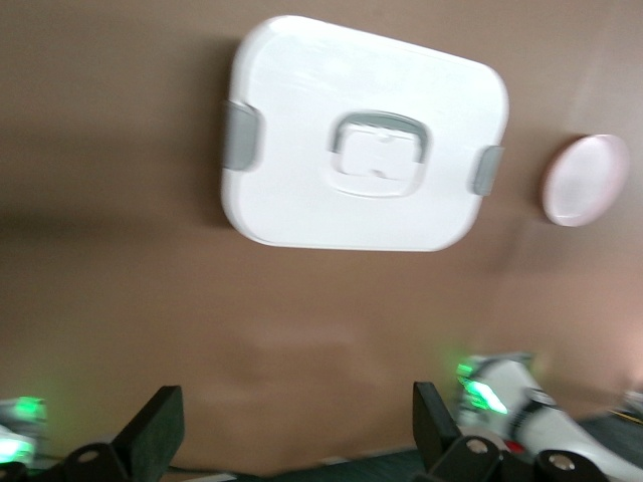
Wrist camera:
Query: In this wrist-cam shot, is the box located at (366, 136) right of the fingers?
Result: Yes
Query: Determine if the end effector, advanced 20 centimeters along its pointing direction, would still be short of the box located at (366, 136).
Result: Yes
